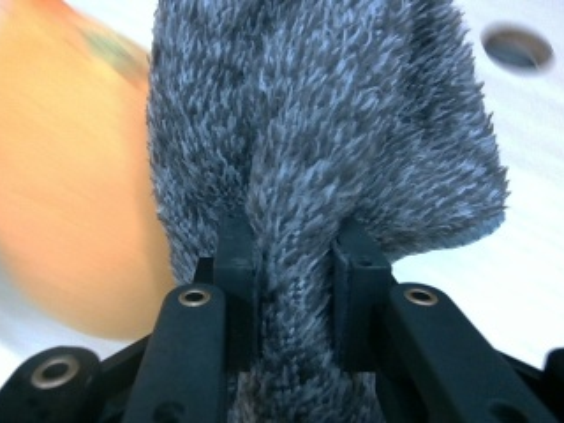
[request] What distance separates the point at (420, 274) from the camera?
[reply] 214 millimetres.
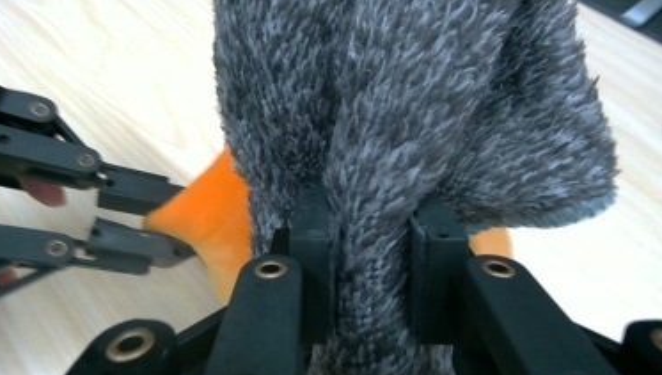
[request] What distance separates the point at (315, 263) from the camera?
[reply] 75 millimetres.
